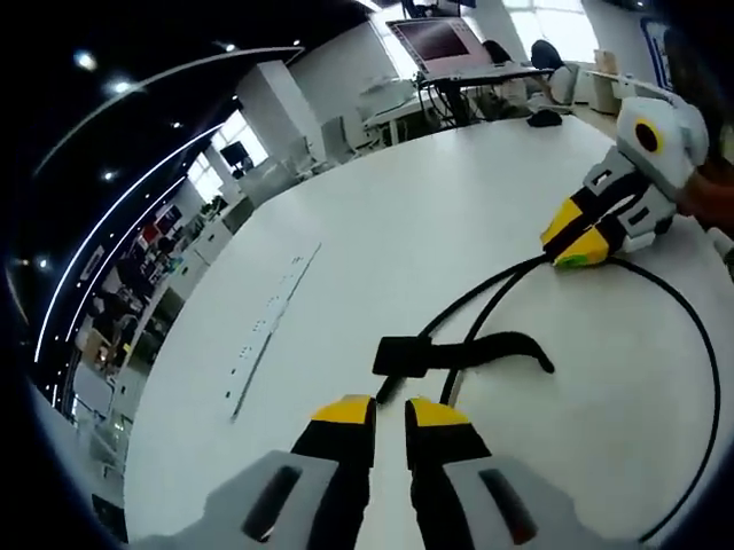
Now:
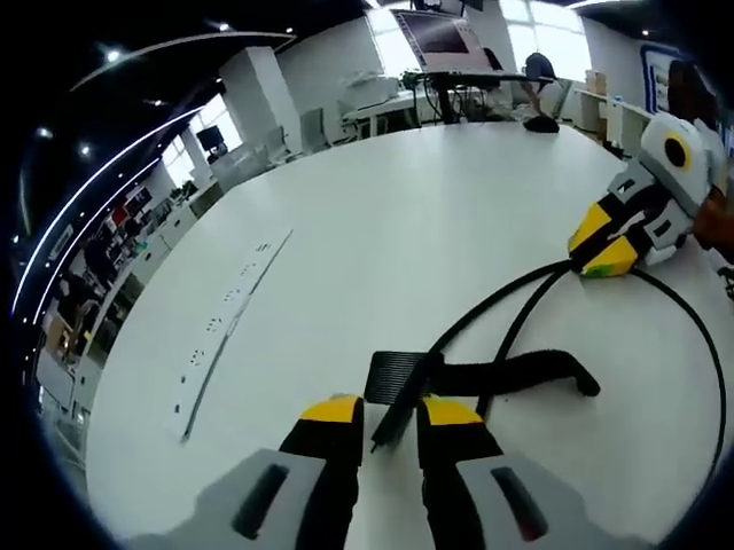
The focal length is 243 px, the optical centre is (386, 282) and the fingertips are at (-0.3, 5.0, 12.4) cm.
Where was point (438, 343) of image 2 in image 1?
[427, 328]
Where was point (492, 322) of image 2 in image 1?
[471, 310]
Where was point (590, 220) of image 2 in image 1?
[563, 215]
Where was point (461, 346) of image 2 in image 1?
[445, 330]
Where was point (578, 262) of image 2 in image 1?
[551, 255]
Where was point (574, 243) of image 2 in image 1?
[546, 238]
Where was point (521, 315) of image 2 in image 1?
[490, 304]
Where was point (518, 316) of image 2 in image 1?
[487, 305]
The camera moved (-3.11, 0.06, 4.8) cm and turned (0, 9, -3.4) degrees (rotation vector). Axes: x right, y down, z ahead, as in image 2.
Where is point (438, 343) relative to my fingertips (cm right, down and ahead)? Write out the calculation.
Same point in image 1: (427, 328)
Lens distortion: small
Corrected for the turn = (427, 328) rotated by (0, -9, 3.4) degrees = (386, 329)
Shift in x = 386 - 438 = -52 px
Pixels from centre = 386 - 386 = 0 px
Depth = (focal length * move right - pixels from centre * move ahead) / shift = (243 * (-3.11) - 0 * 4.8) / (-52) = (-755.73 - 0) / (-52) = -755.73 / (-52) = 14.5 cm
Right of the camera: about 3.3 cm
Down from the camera: about 3.8 cm
Offset = (right, down, depth) - fingertips = (3.3, 3.8, 14.5) - (-0.3, 5.0, 12.4) = (3.6, -1.2, 2.1) cm
Between the fingers? no
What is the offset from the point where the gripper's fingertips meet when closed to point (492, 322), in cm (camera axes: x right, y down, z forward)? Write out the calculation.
Same point in image 1: (471, 310)
Lens distortion: small
Corrected for the turn = (471, 310) rotated by (0, -9, 3.4) degrees = (428, 313)
Shift in x = 428 - 492 = -64 px
Pixels from centre = 428 - 386 = 42 px
Depth = (focal length * move right - pixels from centre * move ahead) / shift = (243 * (-3.11) - 42 * 4.8) / (-64) = (-755.73 - 201.6) / (-64) = -957.33 / (-64) = 15.0 cm
Right of the camera: about 7.1 cm
Down from the camera: about 2.7 cm
Offset = (right, down, depth) - fingertips = (7.1, 2.7, 15.0) - (-0.3, 5.0, 12.4) = (7.4, -2.3, 2.6) cm
Between the fingers? no
